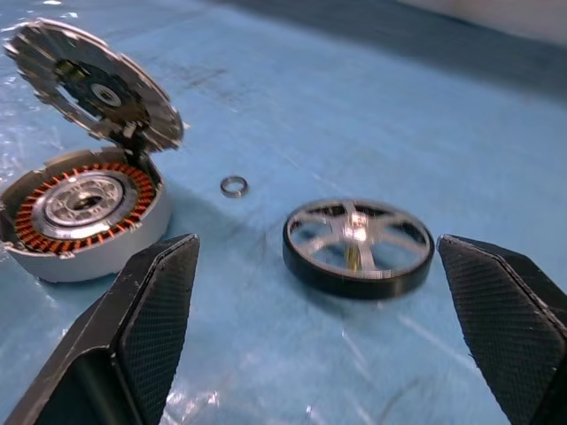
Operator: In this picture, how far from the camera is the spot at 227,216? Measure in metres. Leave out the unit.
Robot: 0.241
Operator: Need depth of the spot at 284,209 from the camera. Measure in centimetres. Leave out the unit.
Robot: 24.6
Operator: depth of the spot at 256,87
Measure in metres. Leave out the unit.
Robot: 0.365
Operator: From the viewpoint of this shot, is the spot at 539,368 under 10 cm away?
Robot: Yep
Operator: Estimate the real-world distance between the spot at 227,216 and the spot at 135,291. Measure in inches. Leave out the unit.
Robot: 6.8
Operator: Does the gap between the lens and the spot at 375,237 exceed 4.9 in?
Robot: Yep
